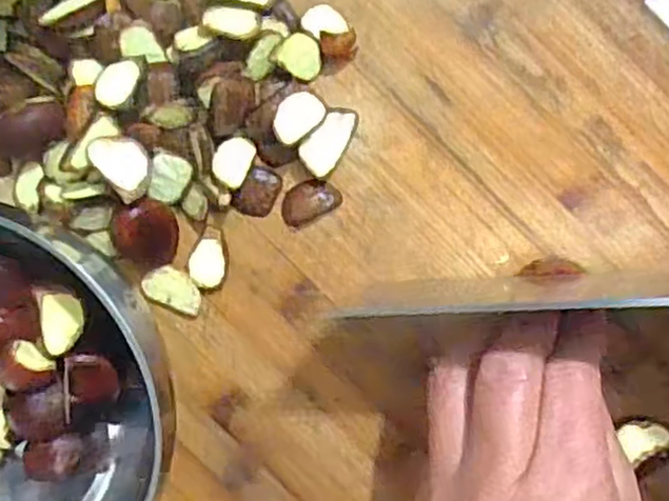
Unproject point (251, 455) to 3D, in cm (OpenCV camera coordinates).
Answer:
(-3.7, 9.0, 32.4)

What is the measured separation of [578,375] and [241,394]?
0.479 feet

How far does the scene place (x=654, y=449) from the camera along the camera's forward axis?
0.280 meters

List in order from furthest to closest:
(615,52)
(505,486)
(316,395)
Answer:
(316,395), (615,52), (505,486)

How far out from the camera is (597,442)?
22.7 cm

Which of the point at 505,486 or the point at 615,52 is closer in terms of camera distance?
the point at 505,486

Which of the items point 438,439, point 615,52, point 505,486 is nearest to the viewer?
point 505,486

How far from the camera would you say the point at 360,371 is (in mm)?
309

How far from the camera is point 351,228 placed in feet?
0.968

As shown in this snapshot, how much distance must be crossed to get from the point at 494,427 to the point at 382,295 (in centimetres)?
8.5

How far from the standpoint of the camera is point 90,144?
0.886ft

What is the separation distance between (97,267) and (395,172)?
4.79 inches

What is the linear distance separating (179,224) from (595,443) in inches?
6.94

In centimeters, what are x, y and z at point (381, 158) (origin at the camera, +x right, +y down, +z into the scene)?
(1.9, -3.7, 28.9)

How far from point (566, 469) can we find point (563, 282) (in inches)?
3.60

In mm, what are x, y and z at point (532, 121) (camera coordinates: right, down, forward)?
(77, -50, 281)

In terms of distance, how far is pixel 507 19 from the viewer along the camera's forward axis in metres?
0.274

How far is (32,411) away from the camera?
0.953 ft

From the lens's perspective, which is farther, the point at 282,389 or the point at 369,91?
the point at 282,389

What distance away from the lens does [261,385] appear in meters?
0.316

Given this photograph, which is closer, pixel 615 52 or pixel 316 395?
pixel 615 52

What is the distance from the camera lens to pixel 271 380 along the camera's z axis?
0.314 m

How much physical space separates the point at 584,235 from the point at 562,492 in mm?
110
